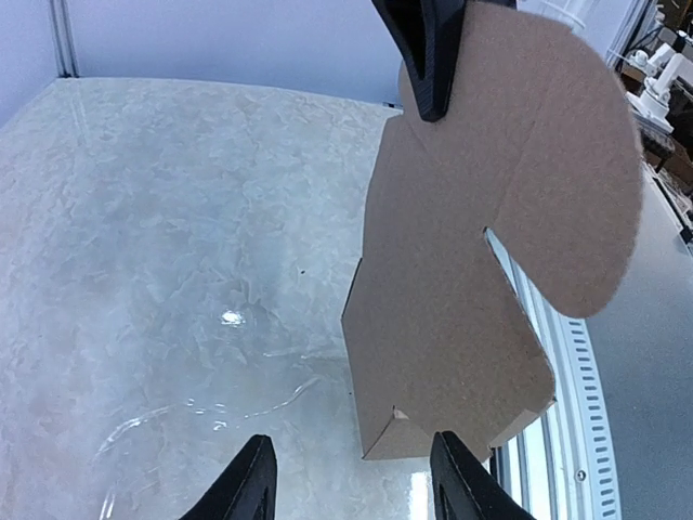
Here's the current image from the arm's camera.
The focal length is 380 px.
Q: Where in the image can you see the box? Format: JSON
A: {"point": [466, 294]}
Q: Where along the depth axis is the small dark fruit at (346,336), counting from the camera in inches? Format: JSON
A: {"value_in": null}
